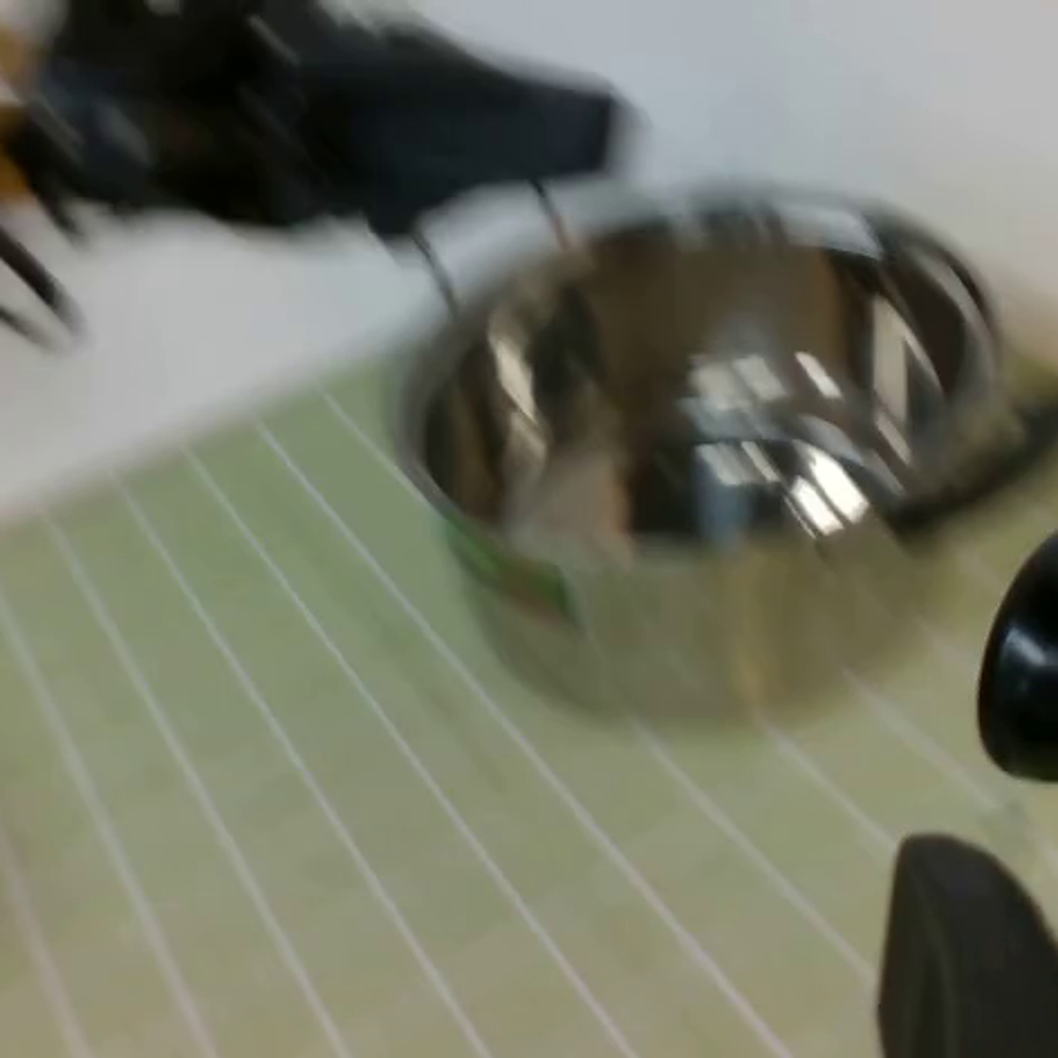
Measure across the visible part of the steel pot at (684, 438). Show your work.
True size ≈ 21.2 cm
Edge pixels: (630, 221), (853, 666)
Apparent size = √((853 − 630)² + (666 − 221)²) = 498 px
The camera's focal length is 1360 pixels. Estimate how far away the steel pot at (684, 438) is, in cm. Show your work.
Distance from the camera = focal length × true size ÷ apparent size = 1360 × 21.2 ÷ 498 = 57.9 cm
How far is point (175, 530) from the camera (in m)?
0.679
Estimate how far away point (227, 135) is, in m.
0.335
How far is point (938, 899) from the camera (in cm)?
10.2
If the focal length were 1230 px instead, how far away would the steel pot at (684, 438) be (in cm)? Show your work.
Distance from the camera = focal length × true size ÷ apparent size = 1230 × 21.2 ÷ 498 = 52.4 cm
